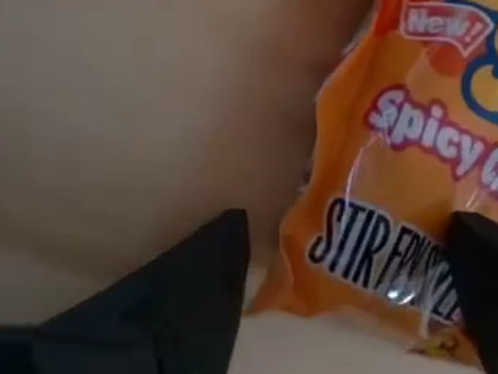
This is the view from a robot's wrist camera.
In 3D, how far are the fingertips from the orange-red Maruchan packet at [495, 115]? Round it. 4 cm
